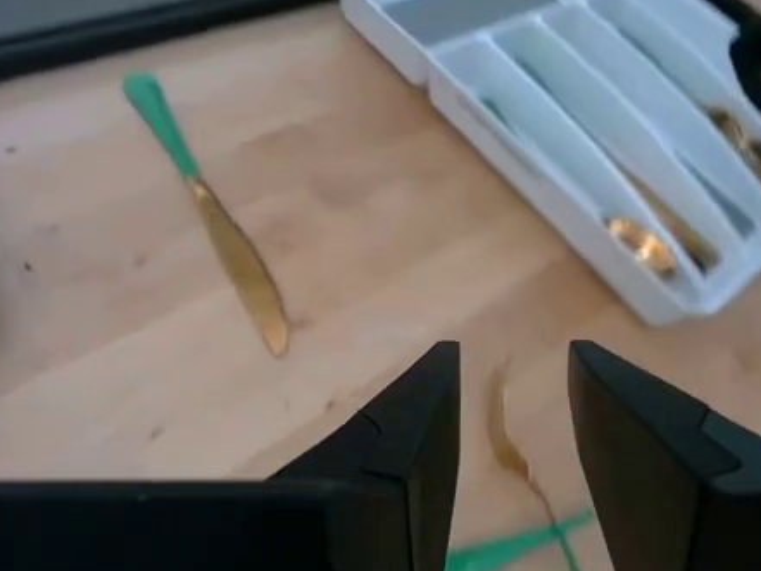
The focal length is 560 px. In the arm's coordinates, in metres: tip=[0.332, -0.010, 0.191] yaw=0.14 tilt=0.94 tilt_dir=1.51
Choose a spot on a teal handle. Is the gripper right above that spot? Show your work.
Teal handle: pixel (142, 90)
Where the gripper would land: (373, 521)
Offset right in the image ≈ -0.179 m
Offset up in the image ≈ 0.263 m
Image right, in the arm's axes = (cos(yaw), sin(yaw)) = (cos(0.14), sin(0.14)) = (0.990, 0.140)
Image up, in the arm's axes = (-sin(yaw), cos(yaw)) = (-0.140, 0.990)
Move = offset right * image right + offset up * image up = -0.179 * (0.990, 0.140) + 0.263 * (-0.140, 0.990) = (-0.214, 0.235) m
Goal = tip + move = (0.332, -0.010) + (-0.214, 0.235) = (0.118, 0.225) m
Length of the move = sqrt((-0.214)^2 + 0.235^2) = 0.318 m
Lined up (within 0.02 m)? 0.318 >= 0.02, so no
